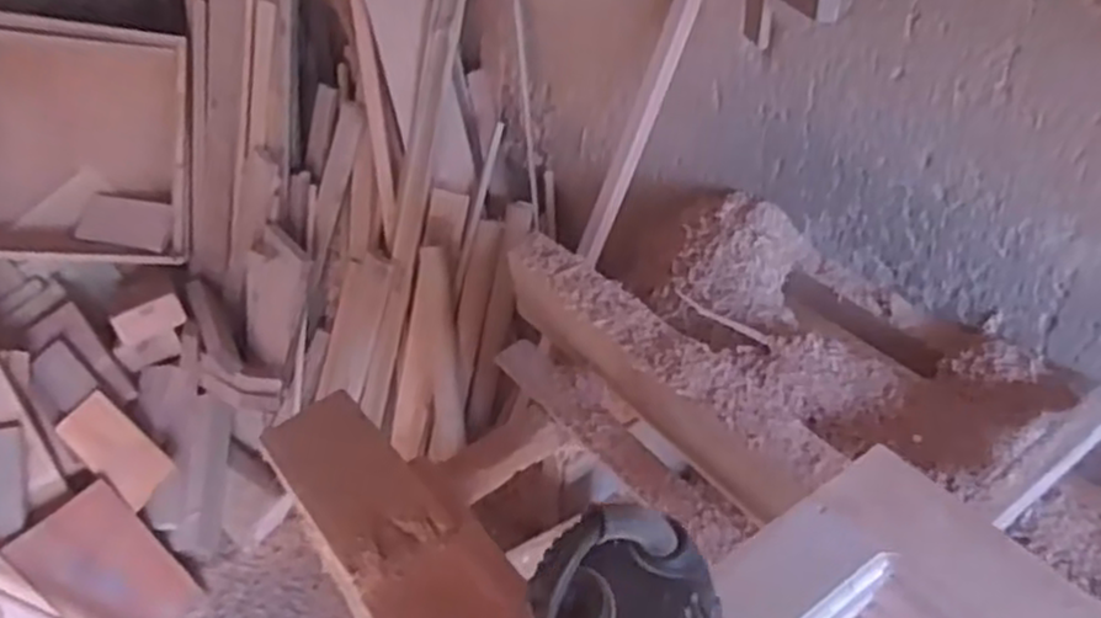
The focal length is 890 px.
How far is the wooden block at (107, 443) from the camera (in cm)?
164.6
